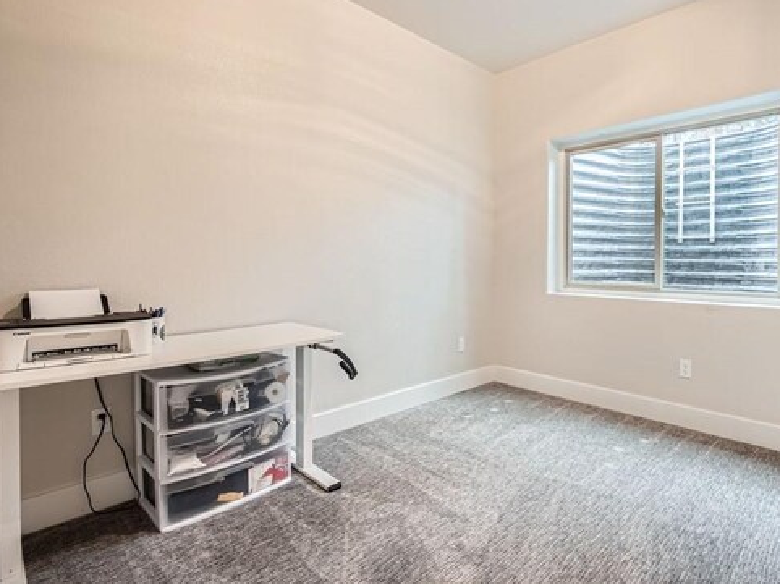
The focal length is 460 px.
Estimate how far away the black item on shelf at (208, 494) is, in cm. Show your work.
Opposite edges: (167, 507), (249, 480)
Actual span ≈ 36.2 cm
Apparent span = √((249 − 167)² + (507 − 480)²) = 86 px
Distance from the camera = focal length × actual span / apparent span = 460 × 36.2 / 86 = 193.6 cm
